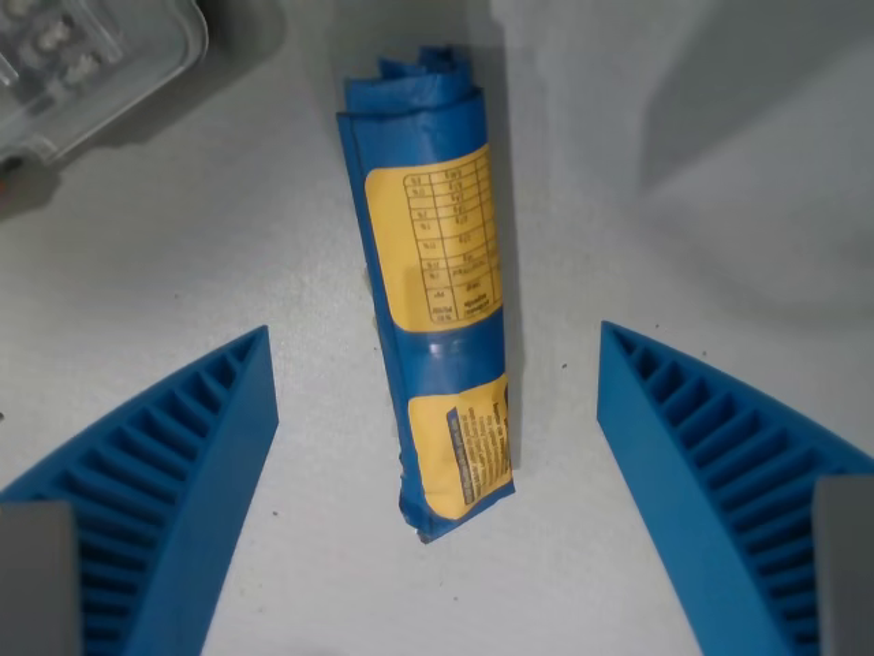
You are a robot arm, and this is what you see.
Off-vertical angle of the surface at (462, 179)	67°
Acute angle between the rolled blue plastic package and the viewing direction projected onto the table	5°
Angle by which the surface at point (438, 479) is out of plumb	83°
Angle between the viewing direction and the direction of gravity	26°
